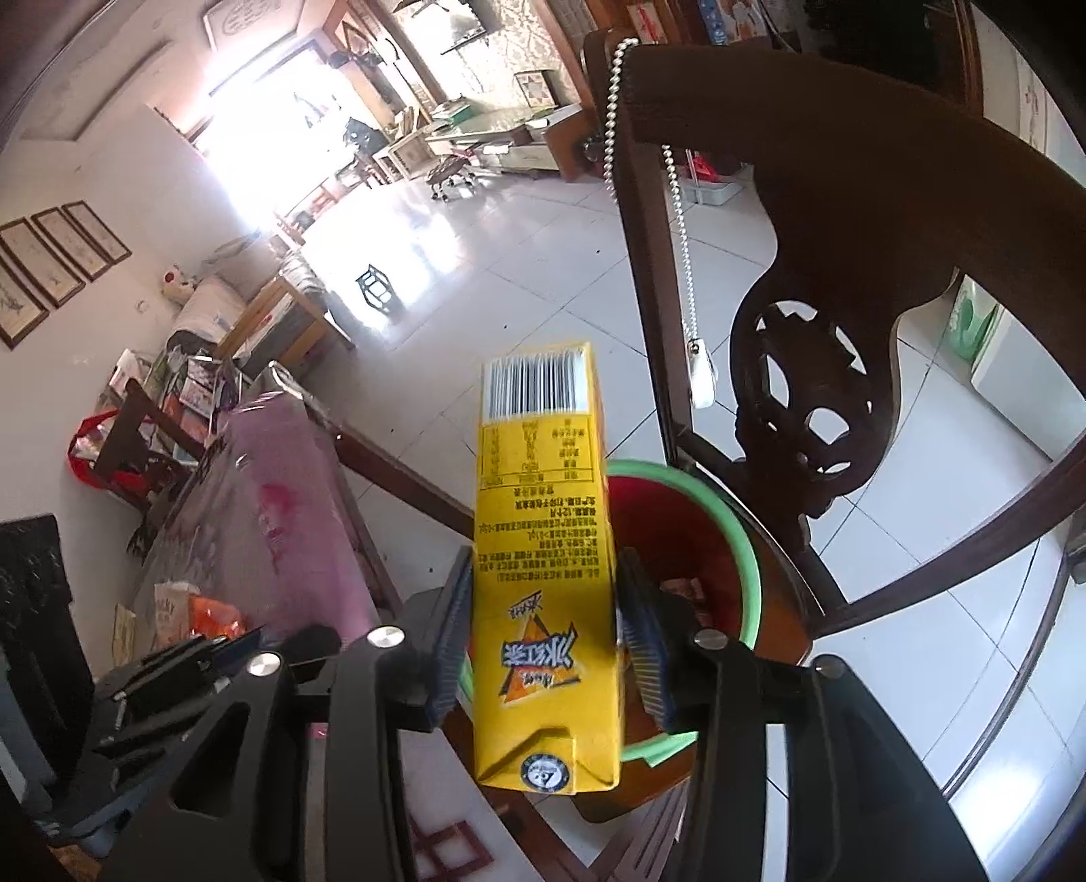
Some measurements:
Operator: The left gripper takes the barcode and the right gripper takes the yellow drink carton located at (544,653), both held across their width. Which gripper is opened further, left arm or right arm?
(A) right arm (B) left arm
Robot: A
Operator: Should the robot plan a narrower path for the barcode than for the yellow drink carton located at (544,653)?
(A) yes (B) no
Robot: A
